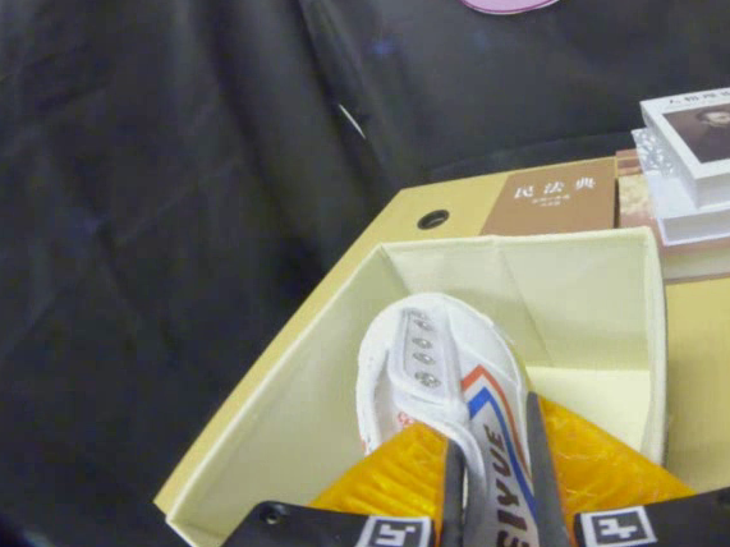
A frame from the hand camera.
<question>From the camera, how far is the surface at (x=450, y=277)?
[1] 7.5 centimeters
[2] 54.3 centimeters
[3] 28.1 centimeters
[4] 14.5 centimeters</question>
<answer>3</answer>
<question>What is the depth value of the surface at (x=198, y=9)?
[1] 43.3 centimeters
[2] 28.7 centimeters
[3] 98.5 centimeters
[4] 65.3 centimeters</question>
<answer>4</answer>
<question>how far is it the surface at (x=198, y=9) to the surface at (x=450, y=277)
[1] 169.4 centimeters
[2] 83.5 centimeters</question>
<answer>2</answer>
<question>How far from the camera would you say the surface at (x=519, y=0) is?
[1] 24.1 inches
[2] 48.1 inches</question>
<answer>1</answer>
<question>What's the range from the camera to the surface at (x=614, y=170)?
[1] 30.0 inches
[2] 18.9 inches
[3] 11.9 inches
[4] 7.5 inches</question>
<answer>2</answer>
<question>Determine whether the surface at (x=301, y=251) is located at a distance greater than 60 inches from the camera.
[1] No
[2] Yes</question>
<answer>1</answer>
